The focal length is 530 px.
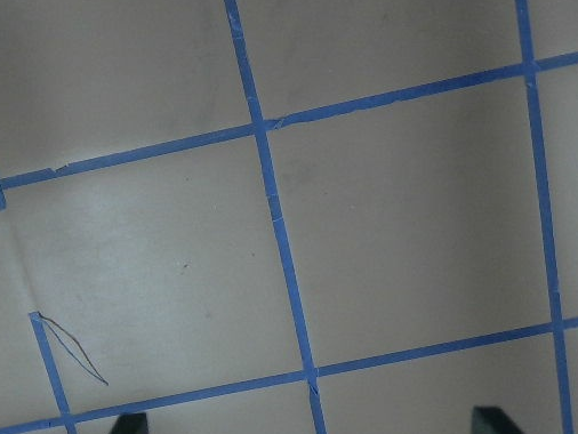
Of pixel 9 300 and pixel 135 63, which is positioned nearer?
pixel 135 63

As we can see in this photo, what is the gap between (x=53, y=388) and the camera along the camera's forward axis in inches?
20.07

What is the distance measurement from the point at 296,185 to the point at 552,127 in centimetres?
23.0

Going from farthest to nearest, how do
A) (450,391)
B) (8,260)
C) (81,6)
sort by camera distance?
(450,391), (8,260), (81,6)

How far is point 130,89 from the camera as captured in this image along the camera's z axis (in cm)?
46.2

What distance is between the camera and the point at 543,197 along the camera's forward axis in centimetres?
48.8

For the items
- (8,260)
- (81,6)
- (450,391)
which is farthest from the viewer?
(450,391)

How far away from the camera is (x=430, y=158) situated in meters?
0.479

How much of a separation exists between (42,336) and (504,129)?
1.534 feet

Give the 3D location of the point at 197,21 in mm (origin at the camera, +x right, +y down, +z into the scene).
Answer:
(-78, -167, 454)

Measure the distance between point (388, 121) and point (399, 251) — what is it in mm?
119

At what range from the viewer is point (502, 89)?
18.53 inches

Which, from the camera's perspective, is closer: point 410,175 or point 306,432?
point 410,175

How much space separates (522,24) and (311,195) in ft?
0.753

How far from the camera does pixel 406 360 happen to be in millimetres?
513

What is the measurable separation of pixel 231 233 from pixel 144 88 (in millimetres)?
149

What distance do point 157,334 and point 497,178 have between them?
34.6 cm

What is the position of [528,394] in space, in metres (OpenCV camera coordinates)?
(0.233, 0.173, 0.522)

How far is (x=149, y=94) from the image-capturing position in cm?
46.3

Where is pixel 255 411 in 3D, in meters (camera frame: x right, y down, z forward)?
(-0.033, 0.192, 0.519)

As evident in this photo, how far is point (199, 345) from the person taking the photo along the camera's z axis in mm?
505

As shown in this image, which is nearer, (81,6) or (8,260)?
(81,6)

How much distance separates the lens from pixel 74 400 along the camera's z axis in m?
0.512
